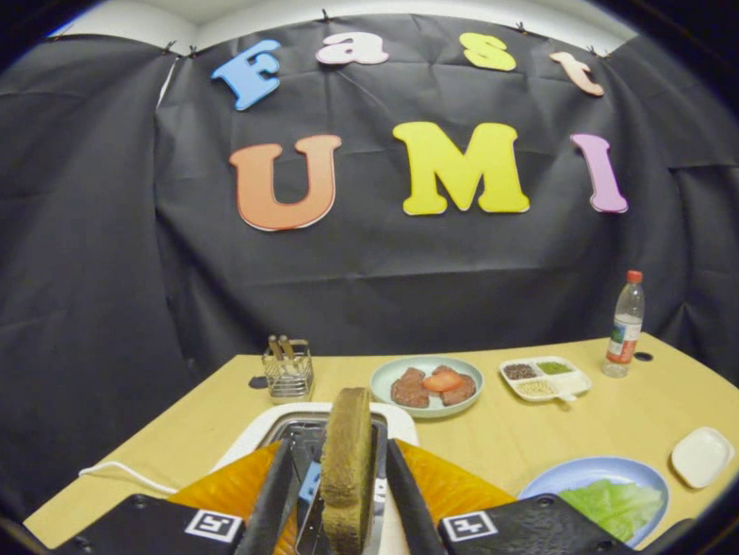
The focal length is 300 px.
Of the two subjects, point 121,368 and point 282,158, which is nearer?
point 121,368

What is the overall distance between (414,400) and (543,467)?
9.81 inches

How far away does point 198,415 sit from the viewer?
1.328ft

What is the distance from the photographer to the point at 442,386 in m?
0.480

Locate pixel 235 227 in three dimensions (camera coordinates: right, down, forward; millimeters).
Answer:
(-380, -171, 802)

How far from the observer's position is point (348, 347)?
31.91 inches

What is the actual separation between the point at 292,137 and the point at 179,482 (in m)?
0.940

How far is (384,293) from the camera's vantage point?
798 millimetres

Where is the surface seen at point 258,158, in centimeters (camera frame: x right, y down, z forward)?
(-31.4, -41.0, 78.5)

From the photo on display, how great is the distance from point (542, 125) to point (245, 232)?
39.28 inches

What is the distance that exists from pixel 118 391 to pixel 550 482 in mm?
890

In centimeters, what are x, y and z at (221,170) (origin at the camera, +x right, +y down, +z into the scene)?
(-43.5, -38.2, 78.2)

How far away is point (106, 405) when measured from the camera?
17.98 inches

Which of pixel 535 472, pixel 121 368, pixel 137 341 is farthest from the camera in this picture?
pixel 137 341

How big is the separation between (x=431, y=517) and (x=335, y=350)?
777mm

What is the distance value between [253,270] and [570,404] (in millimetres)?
827

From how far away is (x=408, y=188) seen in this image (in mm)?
781

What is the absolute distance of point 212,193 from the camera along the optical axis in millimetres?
771

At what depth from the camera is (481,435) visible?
34.5cm

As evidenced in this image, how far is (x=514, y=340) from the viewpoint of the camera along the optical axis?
31.00 inches

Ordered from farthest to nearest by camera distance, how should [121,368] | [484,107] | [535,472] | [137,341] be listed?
[484,107] → [137,341] → [121,368] → [535,472]

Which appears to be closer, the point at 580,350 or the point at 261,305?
the point at 580,350
